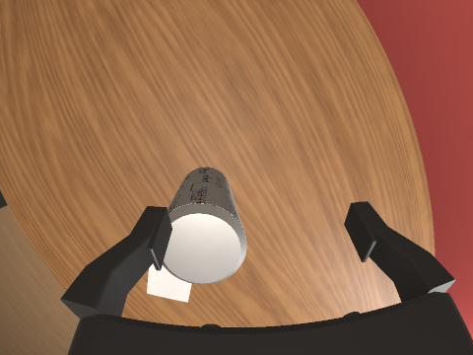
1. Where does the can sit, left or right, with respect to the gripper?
left
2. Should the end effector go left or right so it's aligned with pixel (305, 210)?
right
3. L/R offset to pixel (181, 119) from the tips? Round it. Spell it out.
left: seven centimetres
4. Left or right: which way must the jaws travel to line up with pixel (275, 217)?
right
